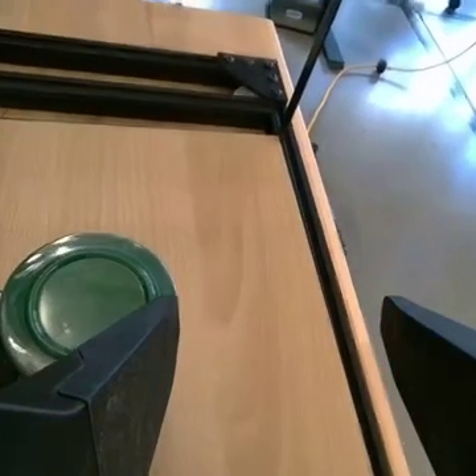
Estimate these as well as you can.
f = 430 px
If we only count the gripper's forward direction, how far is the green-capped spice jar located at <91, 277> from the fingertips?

about 0.9 cm

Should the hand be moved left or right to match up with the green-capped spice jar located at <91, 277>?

left

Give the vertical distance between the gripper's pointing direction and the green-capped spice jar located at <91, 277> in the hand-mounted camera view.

0.5 cm up

